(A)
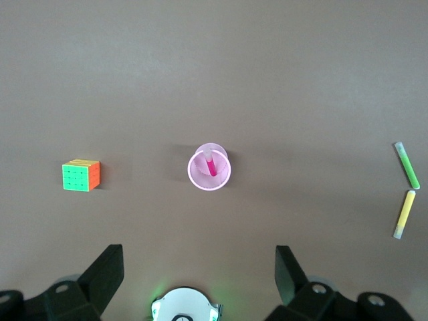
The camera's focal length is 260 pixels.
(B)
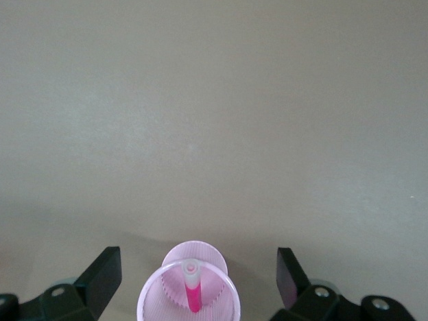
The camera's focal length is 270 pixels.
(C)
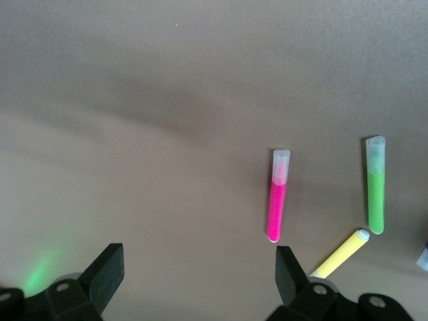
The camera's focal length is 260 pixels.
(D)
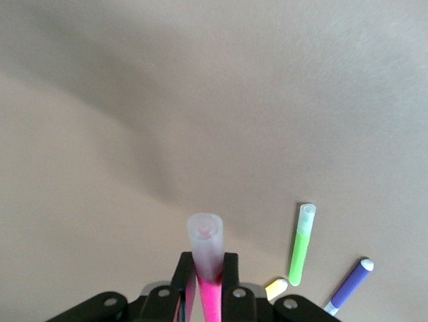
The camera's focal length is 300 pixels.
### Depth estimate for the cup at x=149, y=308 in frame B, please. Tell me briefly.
Roughly 25.0 cm.

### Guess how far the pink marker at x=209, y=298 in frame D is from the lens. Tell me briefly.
16.0 cm from the camera.

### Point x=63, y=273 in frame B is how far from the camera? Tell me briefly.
31.9 cm or so.

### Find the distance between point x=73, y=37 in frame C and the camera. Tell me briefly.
20.1 cm.

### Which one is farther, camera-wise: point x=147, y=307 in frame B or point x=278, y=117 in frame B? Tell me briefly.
Point x=278, y=117 in frame B, it's more distant.

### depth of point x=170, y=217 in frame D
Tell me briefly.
Roughly 31.3 cm from the viewpoint.

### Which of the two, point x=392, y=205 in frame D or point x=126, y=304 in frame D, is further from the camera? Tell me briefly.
Farther: point x=392, y=205 in frame D

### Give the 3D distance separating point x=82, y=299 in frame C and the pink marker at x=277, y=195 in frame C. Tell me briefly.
Roughly 21.2 cm in a straight line.

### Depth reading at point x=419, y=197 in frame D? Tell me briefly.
Maybe 28.8 cm.

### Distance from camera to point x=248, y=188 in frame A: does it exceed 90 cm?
No.

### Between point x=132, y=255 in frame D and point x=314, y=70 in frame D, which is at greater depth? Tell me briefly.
The more distant is point x=132, y=255 in frame D.

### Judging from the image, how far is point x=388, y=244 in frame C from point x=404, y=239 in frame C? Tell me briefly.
roughly 1.9 cm

